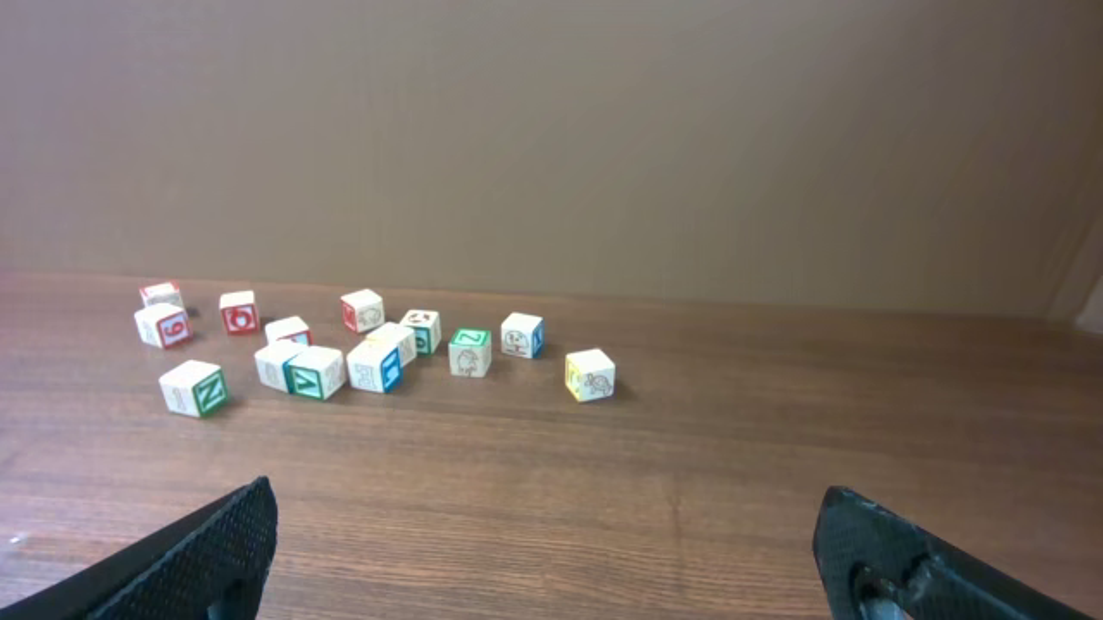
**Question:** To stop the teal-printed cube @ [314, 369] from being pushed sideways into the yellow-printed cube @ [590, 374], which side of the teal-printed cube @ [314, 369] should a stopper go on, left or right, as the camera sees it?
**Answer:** Right

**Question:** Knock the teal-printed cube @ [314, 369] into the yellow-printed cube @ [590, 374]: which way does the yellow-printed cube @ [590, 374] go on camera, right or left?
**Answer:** Right

